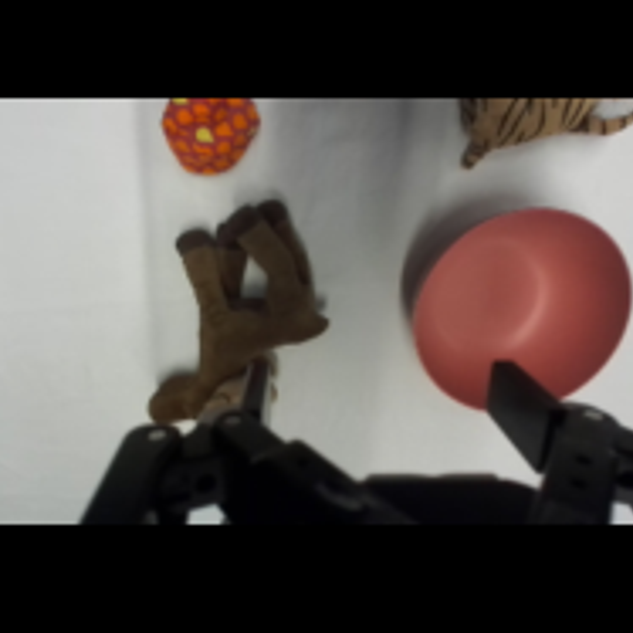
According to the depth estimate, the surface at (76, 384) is 41.1 cm from the camera.
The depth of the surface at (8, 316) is 38.6 cm.
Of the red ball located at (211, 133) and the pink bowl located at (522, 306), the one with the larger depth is the pink bowl.
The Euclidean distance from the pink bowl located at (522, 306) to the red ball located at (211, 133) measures 31.3 cm.
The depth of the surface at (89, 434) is 43.0 cm.
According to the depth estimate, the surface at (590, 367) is 35.7 cm from the camera.
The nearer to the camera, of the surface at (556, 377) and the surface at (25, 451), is the surface at (556, 377).
